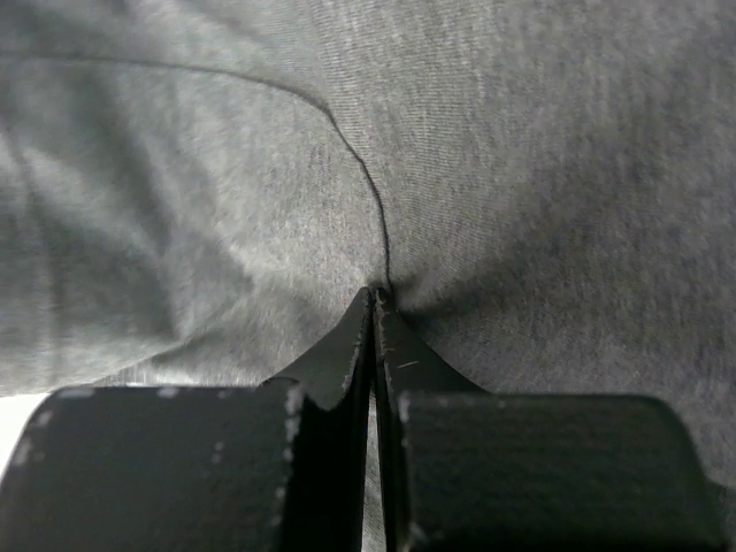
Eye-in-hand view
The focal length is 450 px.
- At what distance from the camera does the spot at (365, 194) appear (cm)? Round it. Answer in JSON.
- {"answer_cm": 14}
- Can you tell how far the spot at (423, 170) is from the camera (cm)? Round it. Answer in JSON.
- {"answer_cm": 13}
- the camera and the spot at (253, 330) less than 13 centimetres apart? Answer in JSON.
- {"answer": false}
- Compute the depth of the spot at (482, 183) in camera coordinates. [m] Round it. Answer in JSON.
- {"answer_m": 0.12}
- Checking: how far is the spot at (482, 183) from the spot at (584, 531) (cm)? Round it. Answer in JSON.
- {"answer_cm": 10}
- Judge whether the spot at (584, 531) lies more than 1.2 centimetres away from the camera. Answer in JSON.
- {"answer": true}
